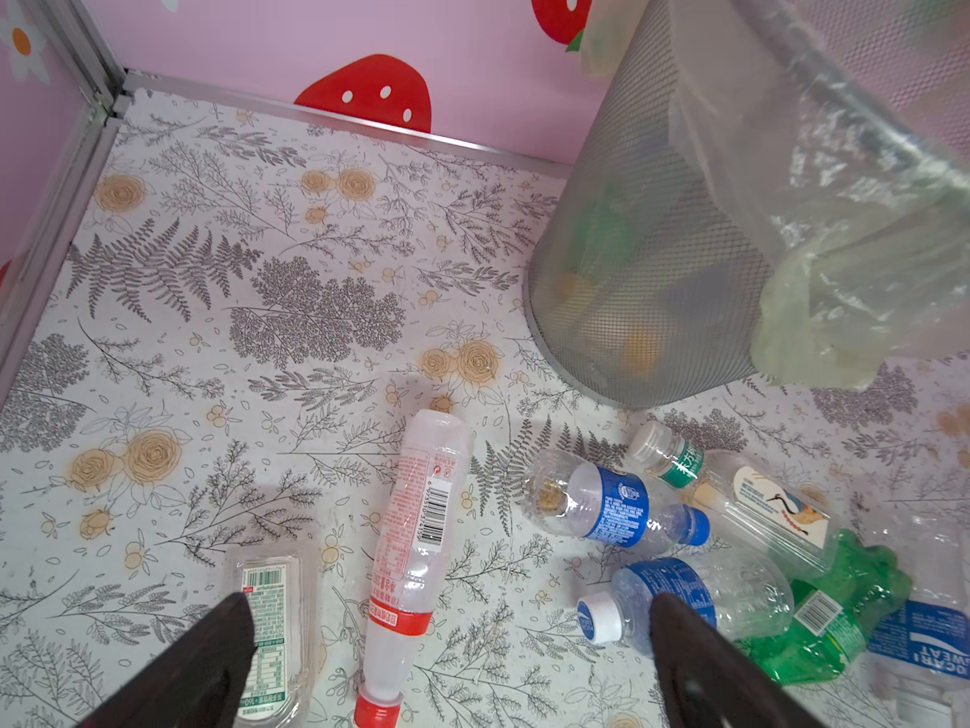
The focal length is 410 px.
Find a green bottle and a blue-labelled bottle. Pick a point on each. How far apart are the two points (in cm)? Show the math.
Green bottle: at (845, 602), depth ≈ 32.2 cm
Blue-labelled bottle: at (587, 502), depth ≈ 31.0 cm
Offset across the image ≈ 22.3 cm
Depth offset = 32.2 - 31.0 = 1.2 cm
Straight-line distance = √(offset across the image² + depth offset²) = √(22.3² + 1.2²) = 22.3 cm
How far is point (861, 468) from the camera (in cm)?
43.9
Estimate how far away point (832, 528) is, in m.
0.331
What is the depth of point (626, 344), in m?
0.309
